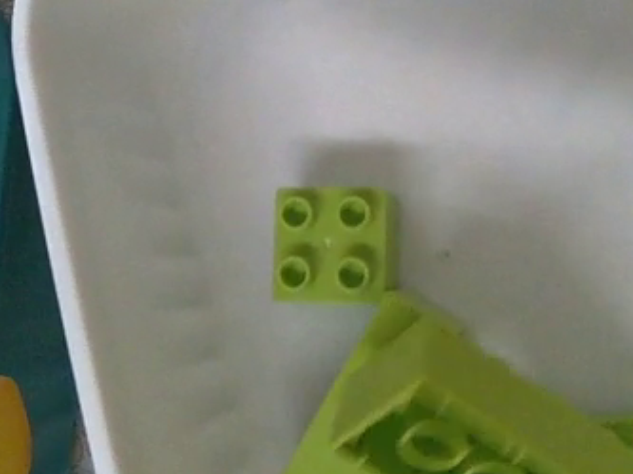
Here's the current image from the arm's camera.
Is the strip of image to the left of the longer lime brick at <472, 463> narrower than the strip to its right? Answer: No
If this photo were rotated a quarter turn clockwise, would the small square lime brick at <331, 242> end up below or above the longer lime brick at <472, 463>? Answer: Above
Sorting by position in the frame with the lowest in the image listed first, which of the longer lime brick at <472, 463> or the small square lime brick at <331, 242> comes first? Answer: The longer lime brick
